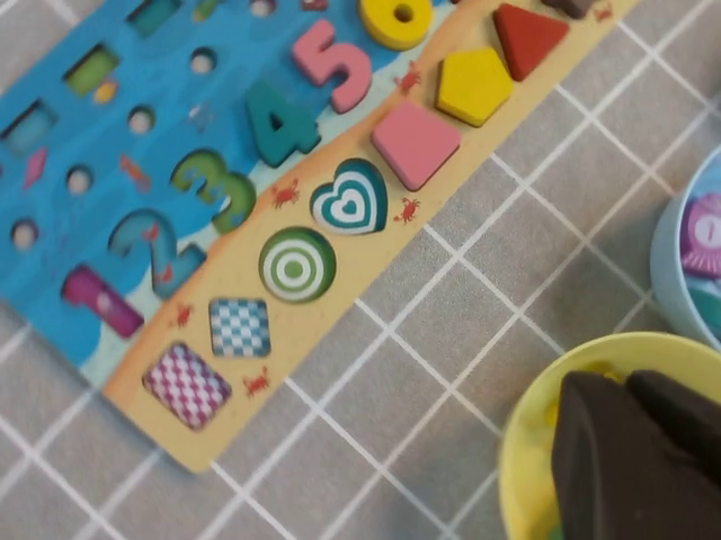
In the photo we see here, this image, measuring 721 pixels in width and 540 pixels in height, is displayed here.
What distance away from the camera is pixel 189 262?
0.31m

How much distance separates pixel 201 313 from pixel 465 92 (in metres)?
0.16

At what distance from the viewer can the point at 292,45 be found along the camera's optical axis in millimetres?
319

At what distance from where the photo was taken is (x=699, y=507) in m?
0.07

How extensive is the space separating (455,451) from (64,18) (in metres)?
0.27

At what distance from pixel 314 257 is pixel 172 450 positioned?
0.10 m

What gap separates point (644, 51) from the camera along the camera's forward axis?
33.0 centimetres

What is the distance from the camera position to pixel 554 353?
1.029ft

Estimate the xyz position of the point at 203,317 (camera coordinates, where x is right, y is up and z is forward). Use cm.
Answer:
(-7.1, -1.8, 30.6)

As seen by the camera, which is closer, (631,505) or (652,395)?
(631,505)

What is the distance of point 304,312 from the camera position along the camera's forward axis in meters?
0.31

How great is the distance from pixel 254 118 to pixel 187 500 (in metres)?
0.17

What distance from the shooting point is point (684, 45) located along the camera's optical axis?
1.085 feet

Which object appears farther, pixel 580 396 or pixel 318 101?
pixel 318 101

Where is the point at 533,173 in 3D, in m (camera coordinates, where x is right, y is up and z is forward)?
(0.080, 0.049, 0.322)

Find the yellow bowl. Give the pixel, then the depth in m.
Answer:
[531, 416], 0.306 m

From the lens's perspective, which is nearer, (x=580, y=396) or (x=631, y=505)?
(x=631, y=505)

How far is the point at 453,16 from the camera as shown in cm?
32.4
